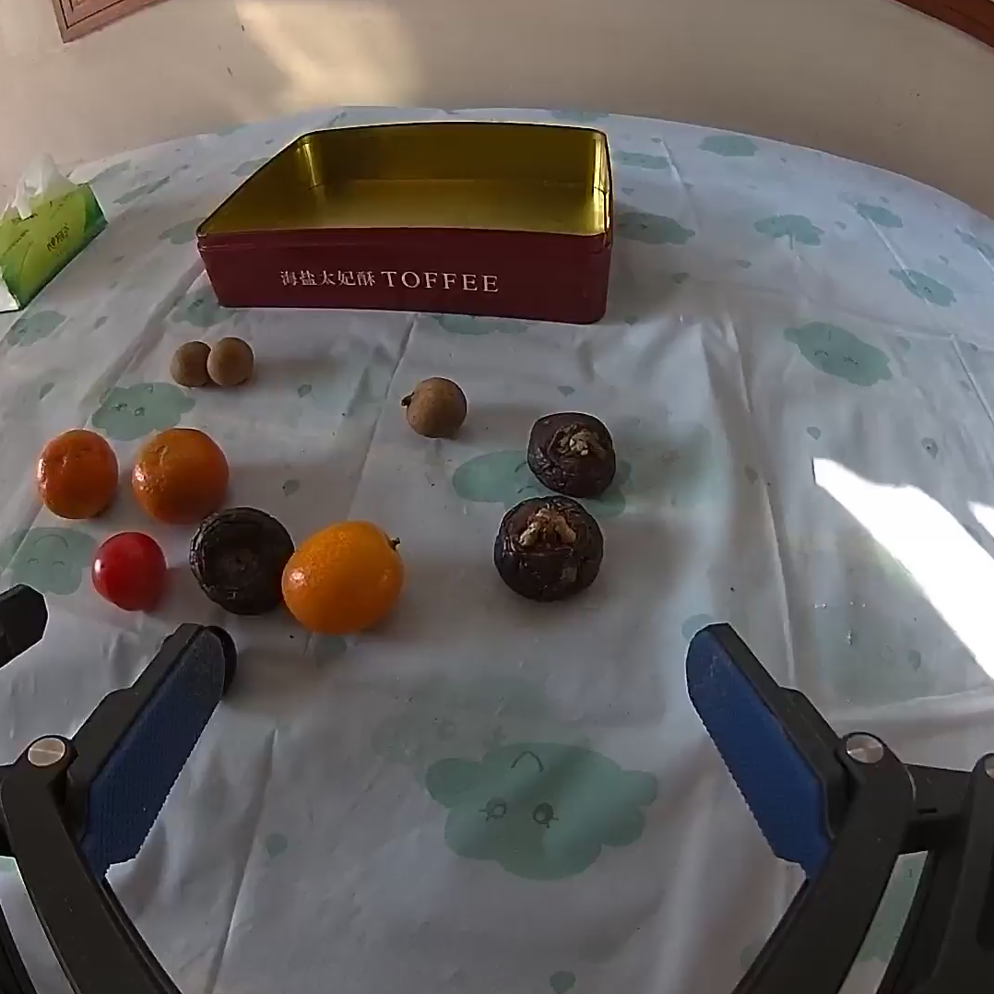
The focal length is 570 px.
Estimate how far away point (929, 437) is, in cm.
22.0
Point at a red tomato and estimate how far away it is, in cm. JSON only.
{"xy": [128, 571], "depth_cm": 18.4}
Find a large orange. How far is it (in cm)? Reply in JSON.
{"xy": [344, 579], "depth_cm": 17.2}
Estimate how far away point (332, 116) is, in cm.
52.6
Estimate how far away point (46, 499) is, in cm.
20.7
